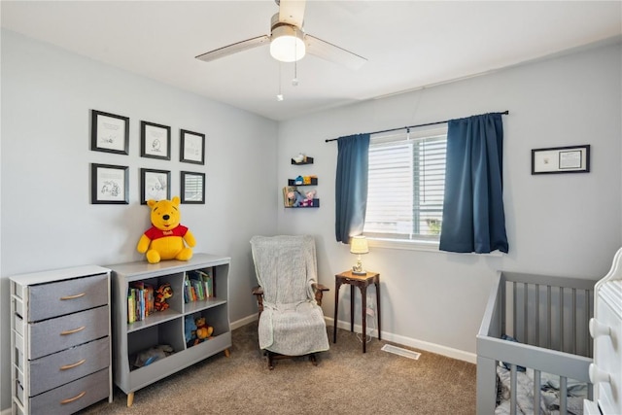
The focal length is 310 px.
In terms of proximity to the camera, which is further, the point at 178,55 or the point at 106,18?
the point at 178,55

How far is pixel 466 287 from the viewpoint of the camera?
105 inches

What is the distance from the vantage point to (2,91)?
1924 millimetres

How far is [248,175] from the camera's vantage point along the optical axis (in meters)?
3.60

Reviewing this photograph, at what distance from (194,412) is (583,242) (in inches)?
116

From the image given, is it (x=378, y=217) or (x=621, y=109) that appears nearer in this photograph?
(x=621, y=109)

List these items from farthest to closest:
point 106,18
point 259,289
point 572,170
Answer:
point 259,289 → point 572,170 → point 106,18

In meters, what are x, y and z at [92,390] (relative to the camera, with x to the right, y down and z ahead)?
(-1.43, 1.20, 2.02)

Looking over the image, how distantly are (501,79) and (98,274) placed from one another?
3357mm

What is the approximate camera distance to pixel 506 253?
2.47 meters

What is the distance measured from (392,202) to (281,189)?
1.49m

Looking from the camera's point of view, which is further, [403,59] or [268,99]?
[268,99]

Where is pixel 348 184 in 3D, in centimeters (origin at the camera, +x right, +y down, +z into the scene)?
(39, -24, 322)

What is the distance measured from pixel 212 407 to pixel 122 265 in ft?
4.10

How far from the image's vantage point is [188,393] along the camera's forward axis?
88.0 inches

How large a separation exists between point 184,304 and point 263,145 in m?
2.06

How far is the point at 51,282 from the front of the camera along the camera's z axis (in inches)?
73.2

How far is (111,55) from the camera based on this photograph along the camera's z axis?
7.48 ft

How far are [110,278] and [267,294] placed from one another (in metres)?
1.40

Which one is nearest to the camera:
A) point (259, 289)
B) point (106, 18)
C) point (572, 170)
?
point (106, 18)

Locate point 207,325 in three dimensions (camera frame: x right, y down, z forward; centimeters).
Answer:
(-96, 109, 285)

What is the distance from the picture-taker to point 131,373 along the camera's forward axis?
6.92ft

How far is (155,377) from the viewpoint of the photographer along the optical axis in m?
2.24
